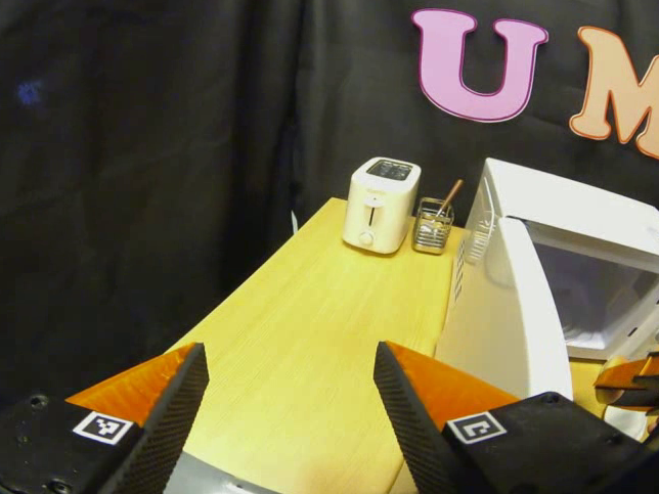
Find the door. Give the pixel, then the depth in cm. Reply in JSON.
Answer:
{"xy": [503, 316], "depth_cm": 23.1}

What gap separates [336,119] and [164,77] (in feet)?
1.55

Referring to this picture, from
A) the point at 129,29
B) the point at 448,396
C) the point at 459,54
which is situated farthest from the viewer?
the point at 459,54

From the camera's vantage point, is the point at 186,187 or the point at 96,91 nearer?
the point at 96,91

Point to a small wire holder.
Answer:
(433, 226)

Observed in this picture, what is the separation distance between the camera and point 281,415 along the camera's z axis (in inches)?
12.78

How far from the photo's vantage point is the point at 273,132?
0.74m

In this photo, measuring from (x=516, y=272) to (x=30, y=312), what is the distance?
1.957ft

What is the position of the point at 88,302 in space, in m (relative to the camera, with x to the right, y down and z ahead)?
(-0.376, 0.116, 0.413)

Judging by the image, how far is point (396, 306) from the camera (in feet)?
1.72

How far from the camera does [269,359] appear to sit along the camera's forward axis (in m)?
0.39

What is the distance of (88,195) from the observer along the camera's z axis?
1.222ft

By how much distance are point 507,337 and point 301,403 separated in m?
0.25

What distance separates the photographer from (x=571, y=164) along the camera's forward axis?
1.936 ft

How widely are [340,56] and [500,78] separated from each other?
0.41 m

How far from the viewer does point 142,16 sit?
323 millimetres

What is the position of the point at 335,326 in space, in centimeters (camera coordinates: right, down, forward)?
(1.0, 13.3, 46.6)

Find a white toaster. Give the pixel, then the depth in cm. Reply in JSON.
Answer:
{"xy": [382, 204], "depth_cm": 58.5}

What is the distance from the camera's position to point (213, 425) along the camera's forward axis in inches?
11.55

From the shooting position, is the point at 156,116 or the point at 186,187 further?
the point at 186,187
